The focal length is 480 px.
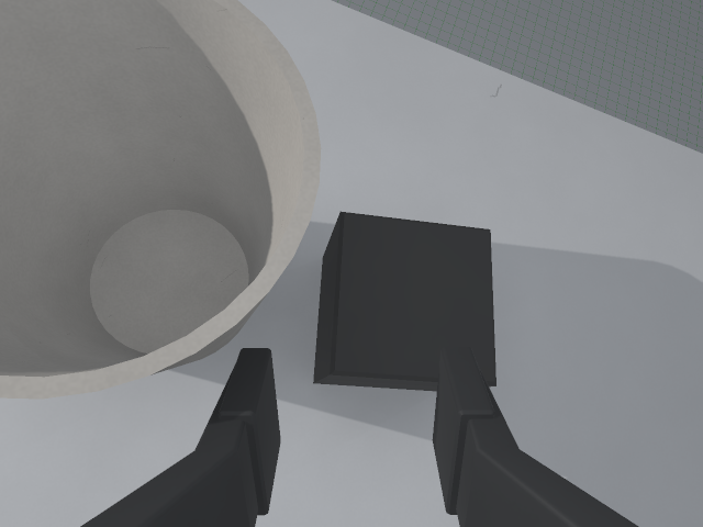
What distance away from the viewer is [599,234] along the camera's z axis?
7.88 inches

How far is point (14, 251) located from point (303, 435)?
98 millimetres

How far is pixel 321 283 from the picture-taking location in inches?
6.67

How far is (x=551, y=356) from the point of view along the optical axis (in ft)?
0.59

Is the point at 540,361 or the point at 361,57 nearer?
the point at 540,361

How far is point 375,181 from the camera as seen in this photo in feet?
0.62

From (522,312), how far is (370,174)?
80mm

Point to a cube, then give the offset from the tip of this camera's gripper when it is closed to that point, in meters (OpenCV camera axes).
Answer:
[402,302], offset (0.013, -0.017, 0.029)

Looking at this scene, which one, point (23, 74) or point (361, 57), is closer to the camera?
point (23, 74)

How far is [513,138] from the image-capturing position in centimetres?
20.7

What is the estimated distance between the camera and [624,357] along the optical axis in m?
0.19

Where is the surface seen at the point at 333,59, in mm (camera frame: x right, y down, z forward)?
(-8, -87, 202)

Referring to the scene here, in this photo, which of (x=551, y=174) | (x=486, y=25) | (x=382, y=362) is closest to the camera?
(x=382, y=362)

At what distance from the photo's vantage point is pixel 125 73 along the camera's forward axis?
0.11 metres

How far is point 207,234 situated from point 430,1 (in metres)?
1.46

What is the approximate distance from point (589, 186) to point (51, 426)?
0.22 metres

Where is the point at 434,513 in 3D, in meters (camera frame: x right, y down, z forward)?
(0.027, 0.083, 0.157)

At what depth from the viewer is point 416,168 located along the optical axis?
0.637 feet

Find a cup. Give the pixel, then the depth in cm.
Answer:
(142, 184), 15.1 cm
